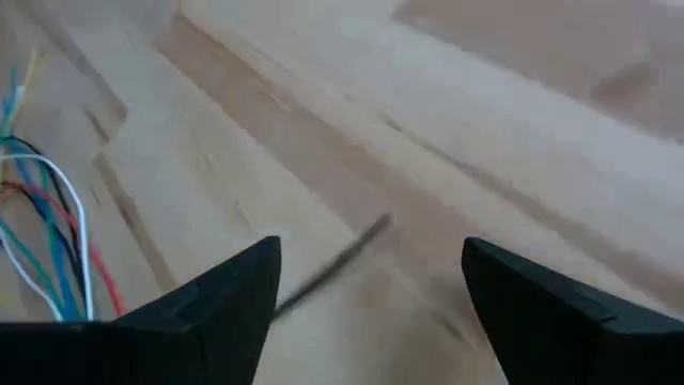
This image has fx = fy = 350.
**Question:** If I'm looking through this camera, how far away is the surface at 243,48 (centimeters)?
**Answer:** 20.7 cm or so.

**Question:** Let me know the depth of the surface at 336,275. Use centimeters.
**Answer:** About 13.9 cm.

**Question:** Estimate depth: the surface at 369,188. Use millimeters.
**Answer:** 144 mm from the camera.

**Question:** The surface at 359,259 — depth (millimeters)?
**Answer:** Somewhere near 137 mm.

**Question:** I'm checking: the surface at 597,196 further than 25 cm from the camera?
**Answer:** no

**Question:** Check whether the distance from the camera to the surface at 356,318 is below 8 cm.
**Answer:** no

